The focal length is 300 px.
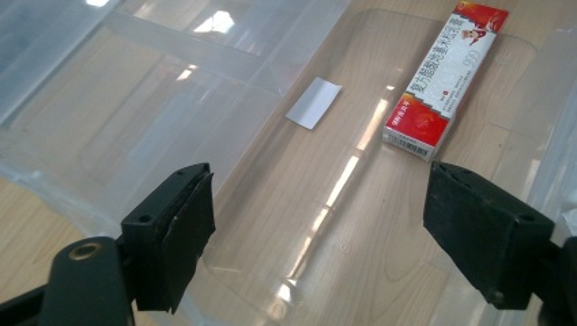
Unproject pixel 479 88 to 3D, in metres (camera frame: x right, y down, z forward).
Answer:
(0.159, -0.062, 0.245)

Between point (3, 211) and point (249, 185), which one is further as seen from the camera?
point (3, 211)

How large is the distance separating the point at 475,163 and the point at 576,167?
2.44 inches

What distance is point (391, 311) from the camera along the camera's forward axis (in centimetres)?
19.6

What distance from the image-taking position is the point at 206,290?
9.13 inches

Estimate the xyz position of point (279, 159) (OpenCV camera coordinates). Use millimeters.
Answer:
(-8, -3, 263)

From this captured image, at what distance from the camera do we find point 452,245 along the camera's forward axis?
86 mm

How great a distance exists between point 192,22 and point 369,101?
0.843 ft

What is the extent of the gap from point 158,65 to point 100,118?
92 mm

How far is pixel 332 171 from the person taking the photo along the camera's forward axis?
0.246 m

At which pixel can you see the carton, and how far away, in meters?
(447, 78), 0.227 meters

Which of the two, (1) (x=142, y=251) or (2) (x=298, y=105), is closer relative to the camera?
(1) (x=142, y=251)

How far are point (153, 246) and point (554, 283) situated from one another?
0.086m

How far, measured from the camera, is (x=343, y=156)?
25.0cm

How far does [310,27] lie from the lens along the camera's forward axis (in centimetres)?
32.1

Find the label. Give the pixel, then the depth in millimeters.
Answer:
(313,102), 277 millimeters

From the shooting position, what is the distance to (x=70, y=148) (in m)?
0.332

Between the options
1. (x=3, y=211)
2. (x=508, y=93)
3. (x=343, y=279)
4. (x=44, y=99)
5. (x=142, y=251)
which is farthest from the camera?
(x=44, y=99)

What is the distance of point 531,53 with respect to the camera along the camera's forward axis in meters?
0.247
